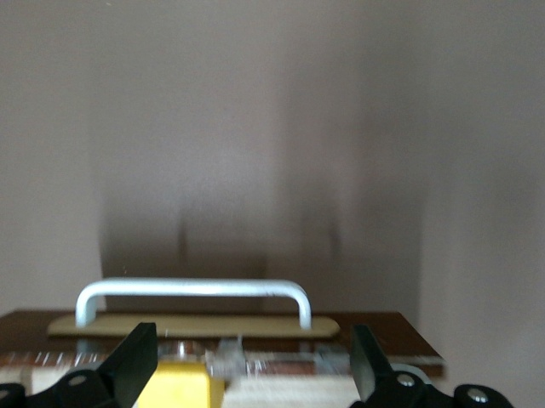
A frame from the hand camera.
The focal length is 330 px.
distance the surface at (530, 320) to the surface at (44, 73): 59 cm.
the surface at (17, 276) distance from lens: 38 cm.
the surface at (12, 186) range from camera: 36 cm.
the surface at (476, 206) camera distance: 35 cm.
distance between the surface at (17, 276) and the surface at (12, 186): 10 cm.
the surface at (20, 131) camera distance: 35 cm.
